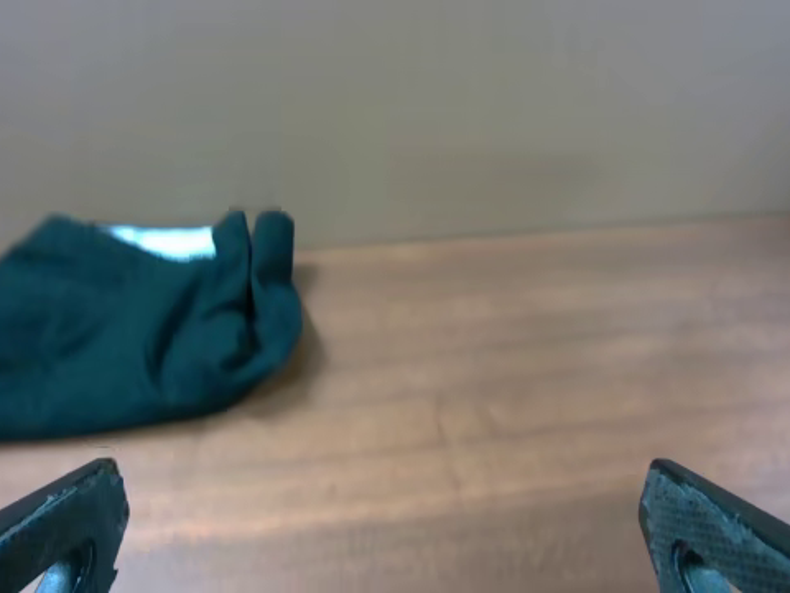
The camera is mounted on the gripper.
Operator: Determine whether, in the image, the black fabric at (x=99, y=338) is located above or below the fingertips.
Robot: The black fabric at (x=99, y=338) appears above the fingertips in the image.
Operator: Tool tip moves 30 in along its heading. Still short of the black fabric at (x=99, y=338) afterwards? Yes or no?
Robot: No
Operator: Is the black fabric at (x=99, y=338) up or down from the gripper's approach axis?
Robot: You'd move down.
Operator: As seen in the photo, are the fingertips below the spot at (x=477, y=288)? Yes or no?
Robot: Yes.
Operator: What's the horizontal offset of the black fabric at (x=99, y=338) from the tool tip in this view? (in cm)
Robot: 21.6 cm to the left, more or less.
